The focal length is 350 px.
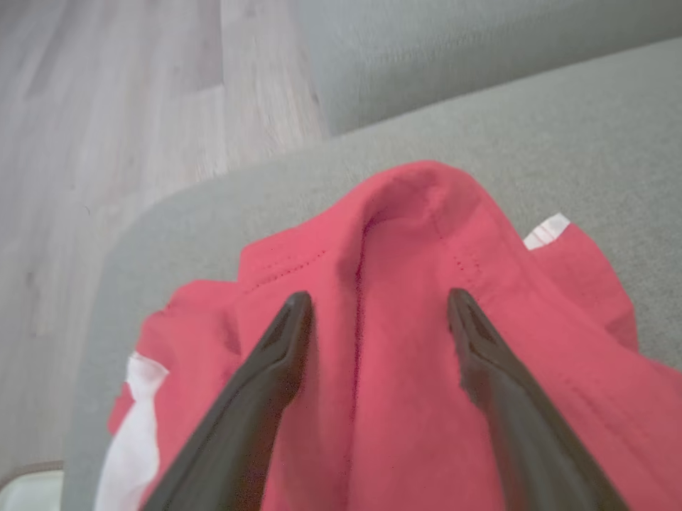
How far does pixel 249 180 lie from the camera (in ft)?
0.921

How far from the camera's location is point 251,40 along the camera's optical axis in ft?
3.492

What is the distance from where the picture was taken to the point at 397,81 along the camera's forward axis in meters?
0.392

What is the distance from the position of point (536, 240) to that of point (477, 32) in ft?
1.016

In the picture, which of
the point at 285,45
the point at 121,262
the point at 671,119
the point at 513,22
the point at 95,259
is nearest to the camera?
the point at 671,119

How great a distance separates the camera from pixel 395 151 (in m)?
0.249

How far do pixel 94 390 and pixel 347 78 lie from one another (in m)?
0.386

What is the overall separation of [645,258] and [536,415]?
0.521 ft

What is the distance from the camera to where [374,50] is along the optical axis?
1.265 ft

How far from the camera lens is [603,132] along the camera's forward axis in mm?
206

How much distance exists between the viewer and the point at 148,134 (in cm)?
96.8

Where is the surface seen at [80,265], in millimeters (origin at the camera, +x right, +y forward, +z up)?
(-574, 813, -24)

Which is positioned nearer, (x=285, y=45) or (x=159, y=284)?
(x=159, y=284)

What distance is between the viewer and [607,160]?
0.639 feet

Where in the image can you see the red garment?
[384,370]

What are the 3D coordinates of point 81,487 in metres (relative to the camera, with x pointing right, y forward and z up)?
(-0.154, 0.207, -0.137)

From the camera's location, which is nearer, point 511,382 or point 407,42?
point 511,382

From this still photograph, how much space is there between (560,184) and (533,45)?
10.77 inches
